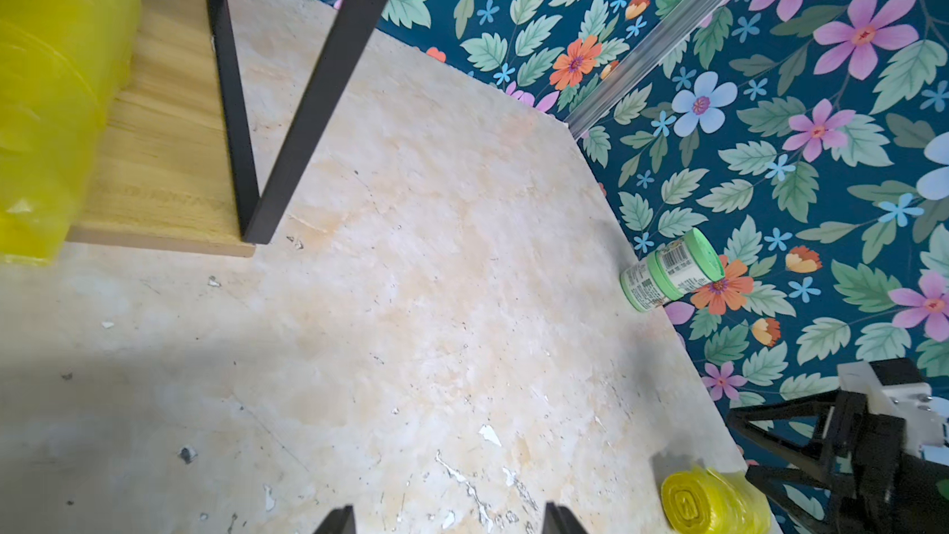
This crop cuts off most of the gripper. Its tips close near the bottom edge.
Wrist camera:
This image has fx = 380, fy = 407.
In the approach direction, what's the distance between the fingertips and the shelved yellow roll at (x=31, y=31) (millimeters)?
about 109 millimeters

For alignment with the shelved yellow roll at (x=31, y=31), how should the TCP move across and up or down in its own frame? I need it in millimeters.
left 159 millimeters, up 112 millimeters

